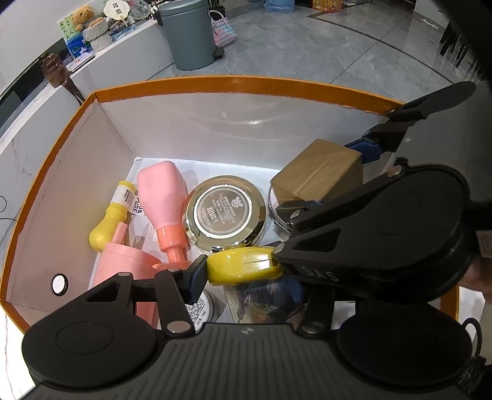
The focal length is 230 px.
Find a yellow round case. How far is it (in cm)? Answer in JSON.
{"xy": [243, 266], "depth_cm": 12.4}
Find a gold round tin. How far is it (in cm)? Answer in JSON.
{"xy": [226, 212], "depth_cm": 19.3}
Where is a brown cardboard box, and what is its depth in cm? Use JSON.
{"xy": [320, 172], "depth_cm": 14.8}
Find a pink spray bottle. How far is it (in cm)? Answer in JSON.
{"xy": [163, 191], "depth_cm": 19.2}
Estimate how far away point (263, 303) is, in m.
0.163
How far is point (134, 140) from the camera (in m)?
0.235
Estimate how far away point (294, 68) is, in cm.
99.9
